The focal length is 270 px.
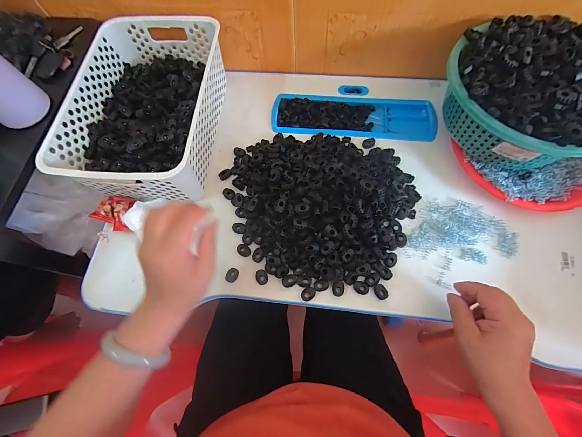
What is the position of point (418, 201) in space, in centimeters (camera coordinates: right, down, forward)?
(20.8, -2.8, 43.9)

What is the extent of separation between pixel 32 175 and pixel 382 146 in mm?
548

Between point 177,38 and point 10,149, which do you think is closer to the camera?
point 10,149

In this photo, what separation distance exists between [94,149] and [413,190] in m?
0.52

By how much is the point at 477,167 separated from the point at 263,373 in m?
0.53

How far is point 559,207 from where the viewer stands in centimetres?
41.0

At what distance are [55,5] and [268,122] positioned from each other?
45.3 centimetres

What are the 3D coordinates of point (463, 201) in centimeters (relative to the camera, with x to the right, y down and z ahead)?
(27.8, -2.7, 43.5)

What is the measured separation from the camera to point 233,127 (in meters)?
0.51

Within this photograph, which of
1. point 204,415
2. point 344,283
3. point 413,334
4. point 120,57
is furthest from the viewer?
point 413,334

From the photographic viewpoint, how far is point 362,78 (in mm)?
557

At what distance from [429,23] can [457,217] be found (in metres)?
0.33

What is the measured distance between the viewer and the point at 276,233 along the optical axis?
400mm

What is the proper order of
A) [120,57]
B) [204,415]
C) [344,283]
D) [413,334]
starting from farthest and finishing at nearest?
[413,334], [120,57], [204,415], [344,283]

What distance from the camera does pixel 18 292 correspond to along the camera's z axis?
59.0cm

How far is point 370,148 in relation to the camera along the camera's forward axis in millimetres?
475

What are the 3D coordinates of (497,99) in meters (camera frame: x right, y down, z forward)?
(0.265, -0.153, 0.347)

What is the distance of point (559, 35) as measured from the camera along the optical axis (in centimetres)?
37.4

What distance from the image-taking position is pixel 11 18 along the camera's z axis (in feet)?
1.58

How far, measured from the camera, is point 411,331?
0.93 m

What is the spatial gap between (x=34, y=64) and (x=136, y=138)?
0.25 meters

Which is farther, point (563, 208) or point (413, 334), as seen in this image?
point (413, 334)

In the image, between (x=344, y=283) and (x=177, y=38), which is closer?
(x=344, y=283)
